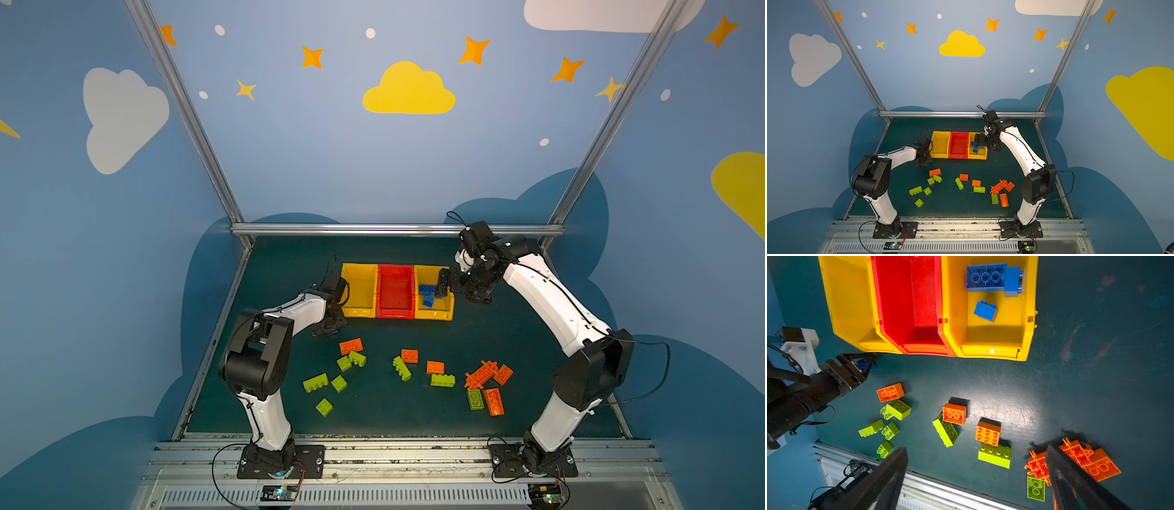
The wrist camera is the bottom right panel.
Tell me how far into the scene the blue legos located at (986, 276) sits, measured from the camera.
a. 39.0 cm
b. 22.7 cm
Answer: b
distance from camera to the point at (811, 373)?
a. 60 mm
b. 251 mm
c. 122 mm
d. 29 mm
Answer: b
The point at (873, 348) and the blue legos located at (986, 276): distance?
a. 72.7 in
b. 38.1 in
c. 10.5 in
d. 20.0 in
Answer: c
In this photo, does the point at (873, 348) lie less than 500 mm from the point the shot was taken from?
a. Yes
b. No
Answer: a
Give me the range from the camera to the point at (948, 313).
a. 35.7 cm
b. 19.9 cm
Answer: b
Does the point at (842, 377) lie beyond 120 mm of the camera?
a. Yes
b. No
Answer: a
